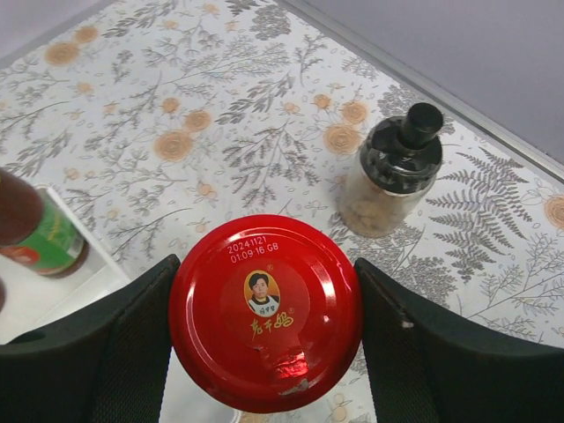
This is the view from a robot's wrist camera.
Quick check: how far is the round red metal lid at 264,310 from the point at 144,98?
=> approximately 38.0 centimetres
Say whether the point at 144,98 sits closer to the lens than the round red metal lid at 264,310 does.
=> no
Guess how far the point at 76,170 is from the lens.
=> approximately 38.8 centimetres
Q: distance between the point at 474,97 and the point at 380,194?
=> approximately 29.1 centimetres
